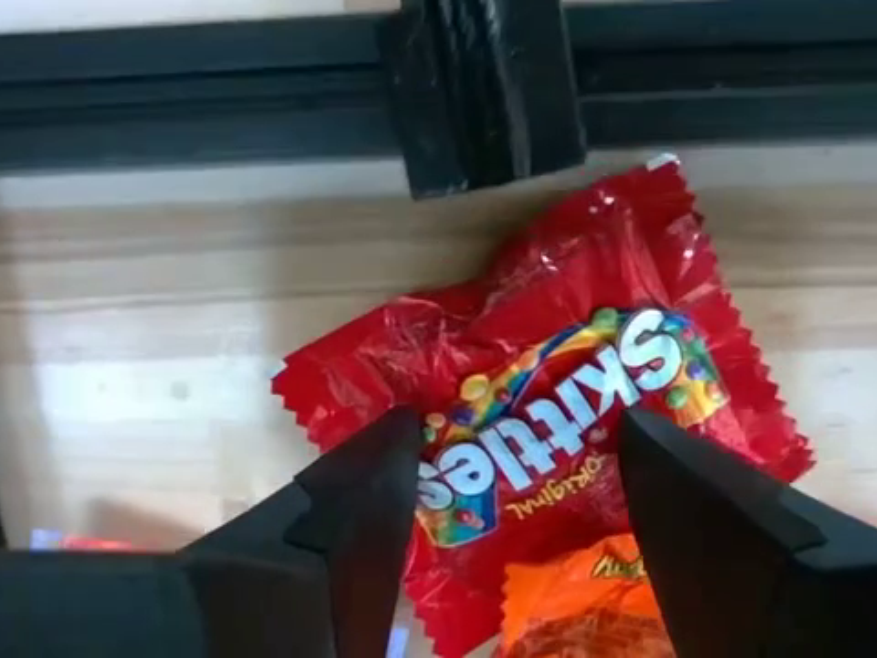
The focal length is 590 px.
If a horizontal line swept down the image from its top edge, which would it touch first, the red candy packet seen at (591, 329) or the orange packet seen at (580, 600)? the red candy packet
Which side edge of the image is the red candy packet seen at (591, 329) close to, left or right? right
